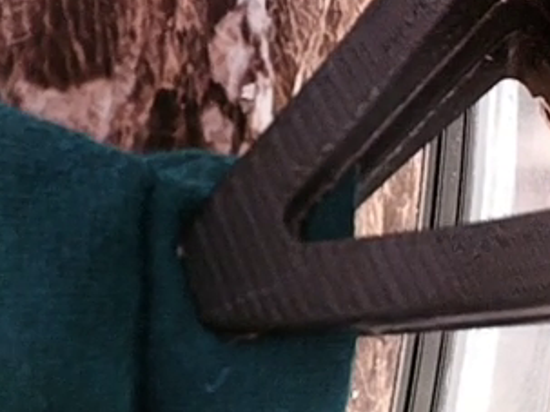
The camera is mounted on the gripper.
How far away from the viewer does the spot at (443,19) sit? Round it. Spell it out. Seven centimetres.
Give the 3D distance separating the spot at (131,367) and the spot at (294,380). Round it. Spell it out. Two centimetres.
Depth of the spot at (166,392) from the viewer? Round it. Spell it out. Seven centimetres.
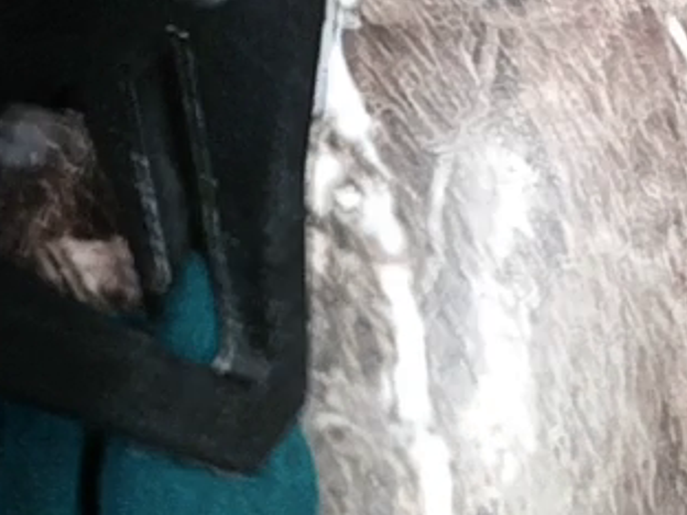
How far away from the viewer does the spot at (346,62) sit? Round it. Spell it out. Thirteen centimetres.
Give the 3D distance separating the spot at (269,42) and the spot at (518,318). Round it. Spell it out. Seven centimetres.
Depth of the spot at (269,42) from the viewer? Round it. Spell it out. Seven centimetres.
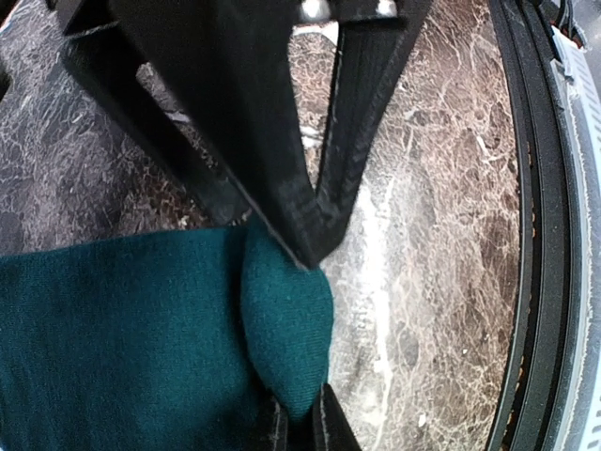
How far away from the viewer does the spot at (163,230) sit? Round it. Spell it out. Eleven centimetres.
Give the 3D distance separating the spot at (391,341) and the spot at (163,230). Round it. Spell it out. Nine centimetres.
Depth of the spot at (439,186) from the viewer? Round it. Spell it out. Thirteen centimetres.
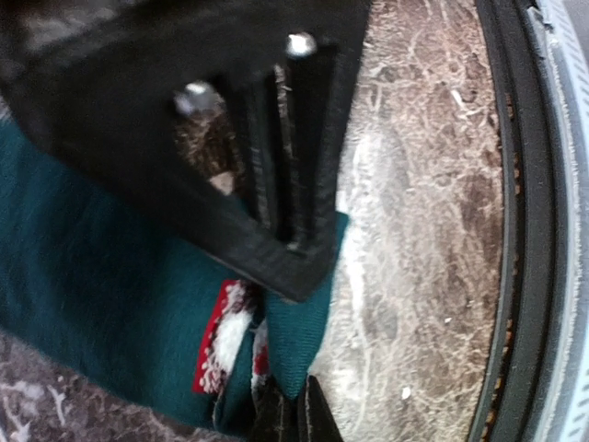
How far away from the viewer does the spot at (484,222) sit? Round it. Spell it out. Twelve centimetres.
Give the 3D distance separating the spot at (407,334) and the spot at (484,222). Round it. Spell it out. Six centimetres.
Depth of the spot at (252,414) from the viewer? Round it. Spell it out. Nine centimetres.
